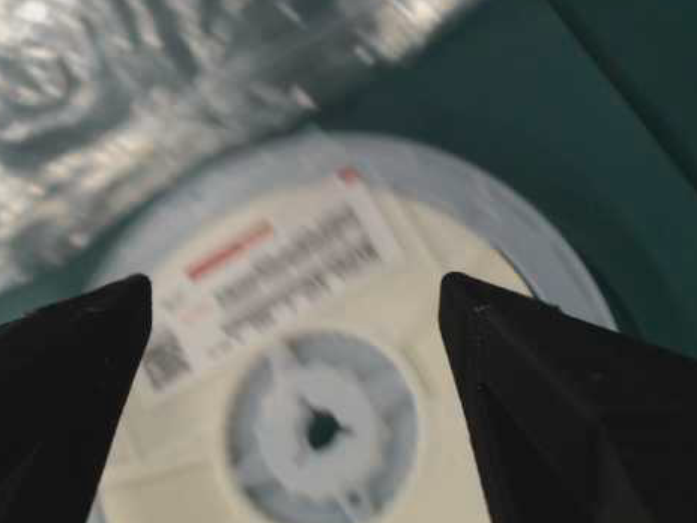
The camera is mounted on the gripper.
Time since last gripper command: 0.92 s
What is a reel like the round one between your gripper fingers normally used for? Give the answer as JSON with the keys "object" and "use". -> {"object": "reel", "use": "holding wound material such as tape so it can be stored and fed out"}
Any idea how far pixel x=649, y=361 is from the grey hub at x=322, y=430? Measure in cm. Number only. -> 17.6
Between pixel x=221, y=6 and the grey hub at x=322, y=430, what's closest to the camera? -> grey hub at x=322, y=430
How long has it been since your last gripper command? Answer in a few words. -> 0.92 seconds
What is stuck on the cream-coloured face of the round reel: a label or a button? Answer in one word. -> Label
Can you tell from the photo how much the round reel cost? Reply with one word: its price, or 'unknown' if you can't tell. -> Unknown
